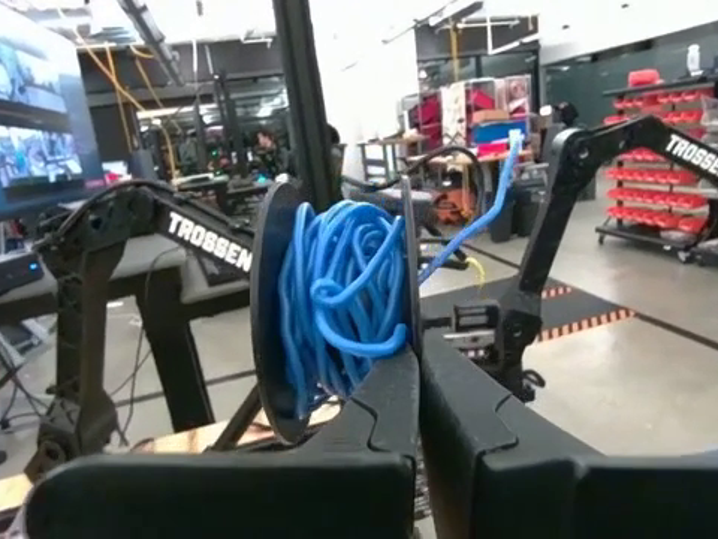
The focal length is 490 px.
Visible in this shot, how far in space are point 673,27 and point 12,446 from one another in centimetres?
612.3

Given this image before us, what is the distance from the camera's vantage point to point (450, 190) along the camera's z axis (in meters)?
5.122

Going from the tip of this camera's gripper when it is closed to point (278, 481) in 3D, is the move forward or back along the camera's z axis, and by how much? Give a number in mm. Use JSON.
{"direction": "back", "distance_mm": 75}

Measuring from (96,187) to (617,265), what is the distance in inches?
131.90

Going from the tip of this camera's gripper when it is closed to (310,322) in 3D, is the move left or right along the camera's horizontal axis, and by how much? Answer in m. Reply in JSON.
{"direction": "left", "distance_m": 0.025}

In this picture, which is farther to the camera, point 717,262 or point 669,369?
point 717,262

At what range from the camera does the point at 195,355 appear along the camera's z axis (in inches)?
43.15

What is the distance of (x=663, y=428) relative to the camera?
1.755m

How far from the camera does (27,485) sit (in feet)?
2.321

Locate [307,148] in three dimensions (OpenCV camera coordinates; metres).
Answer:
(-0.062, -0.145, 0.588)

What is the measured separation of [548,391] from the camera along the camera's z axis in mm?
2112

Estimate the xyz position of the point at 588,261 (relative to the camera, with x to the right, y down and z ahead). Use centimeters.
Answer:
(175.9, -6.3, 365.3)

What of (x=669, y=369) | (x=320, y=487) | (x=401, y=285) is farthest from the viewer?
(x=669, y=369)

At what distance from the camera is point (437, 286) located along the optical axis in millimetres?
3656

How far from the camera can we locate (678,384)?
6.574 feet

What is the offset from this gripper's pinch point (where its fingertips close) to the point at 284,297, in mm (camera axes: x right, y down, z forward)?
(-32, -13, 14)

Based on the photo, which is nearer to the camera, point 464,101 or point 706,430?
point 706,430

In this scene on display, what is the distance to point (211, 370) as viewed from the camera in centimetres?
274.9

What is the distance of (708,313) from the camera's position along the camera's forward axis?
255.9 centimetres

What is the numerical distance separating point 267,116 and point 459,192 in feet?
6.891

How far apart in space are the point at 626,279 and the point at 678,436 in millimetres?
1721

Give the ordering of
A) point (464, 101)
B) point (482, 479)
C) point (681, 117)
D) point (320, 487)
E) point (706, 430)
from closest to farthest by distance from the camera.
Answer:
point (320, 487) < point (482, 479) < point (706, 430) < point (681, 117) < point (464, 101)

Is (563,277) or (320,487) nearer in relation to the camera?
(320,487)

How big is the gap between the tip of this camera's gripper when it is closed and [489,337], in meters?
0.661

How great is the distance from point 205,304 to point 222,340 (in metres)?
2.240

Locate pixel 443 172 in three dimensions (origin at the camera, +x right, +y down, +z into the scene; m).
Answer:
(0.917, -1.046, 5.249)

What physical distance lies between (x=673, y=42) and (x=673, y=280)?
9.783 ft
